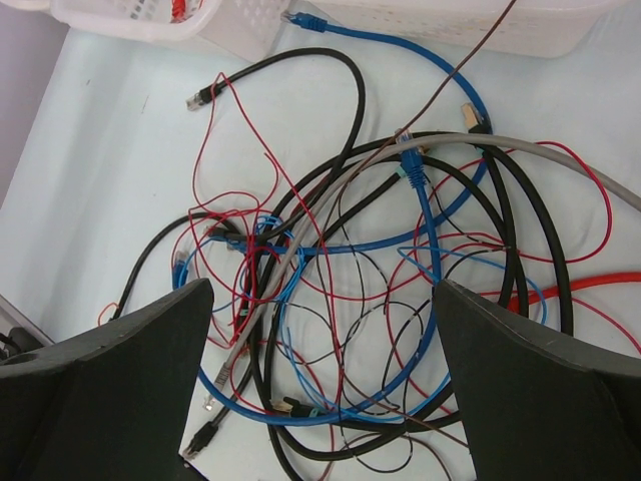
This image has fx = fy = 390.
distance from camera to the spot at pixel 263,264: 349 mm.
closer to camera (the spot at pixel 210,327 vs the spot at pixel 586,90): The spot at pixel 586,90.
camera-to-spot at pixel 96,434 distance: 75 mm.
